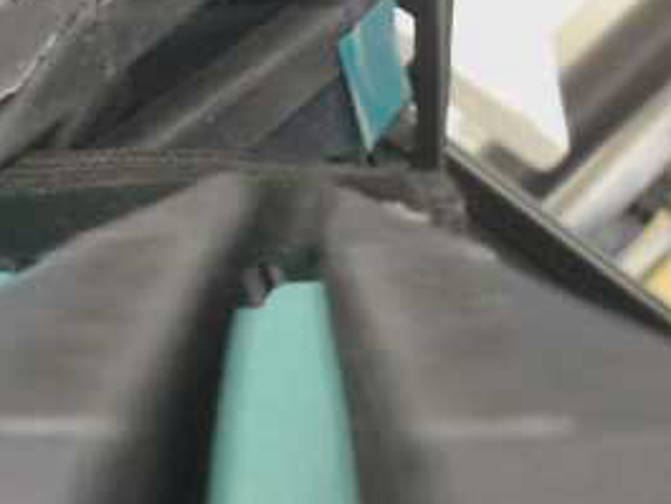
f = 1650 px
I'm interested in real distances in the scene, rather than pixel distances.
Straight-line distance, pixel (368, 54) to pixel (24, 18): 6 cm.
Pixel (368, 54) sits 23 cm from the camera.
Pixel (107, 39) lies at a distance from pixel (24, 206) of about 2 cm.
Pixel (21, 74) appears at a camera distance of 18 cm.
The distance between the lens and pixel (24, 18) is 18 cm.
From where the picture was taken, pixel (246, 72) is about 21 cm away.
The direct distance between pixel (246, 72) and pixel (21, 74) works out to 4 cm.
